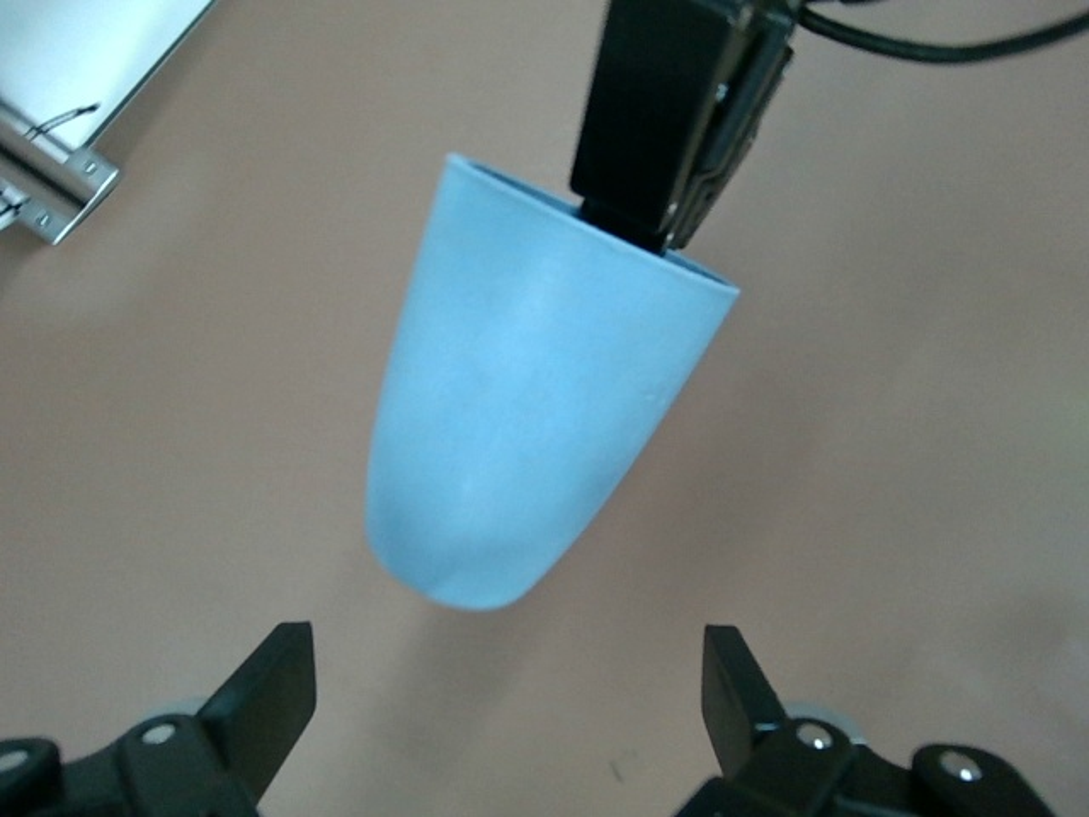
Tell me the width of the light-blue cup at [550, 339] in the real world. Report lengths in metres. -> 0.093 metres, roughly.
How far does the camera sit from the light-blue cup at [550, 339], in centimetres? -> Looks like 20.6 centimetres.
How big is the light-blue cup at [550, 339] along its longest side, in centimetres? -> Best guess, 13.8 centimetres.
